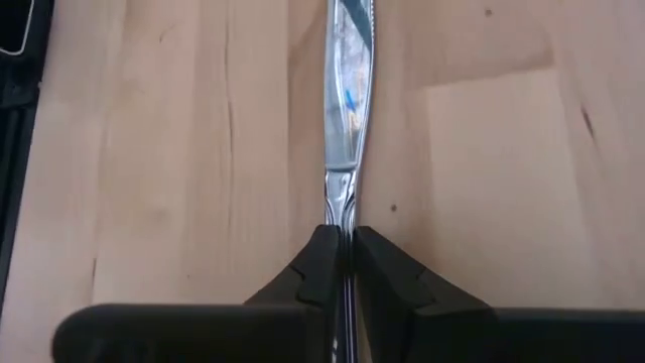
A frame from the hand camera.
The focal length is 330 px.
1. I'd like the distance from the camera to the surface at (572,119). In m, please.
It's 0.079 m away.
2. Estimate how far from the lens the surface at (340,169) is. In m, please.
Estimated at 0.092 m.
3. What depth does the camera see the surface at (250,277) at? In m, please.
Looks like 0.096 m.
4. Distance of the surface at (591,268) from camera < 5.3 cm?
No.
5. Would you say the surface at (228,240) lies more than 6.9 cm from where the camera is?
Yes.
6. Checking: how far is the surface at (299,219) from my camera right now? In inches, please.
3.7 in from the camera.
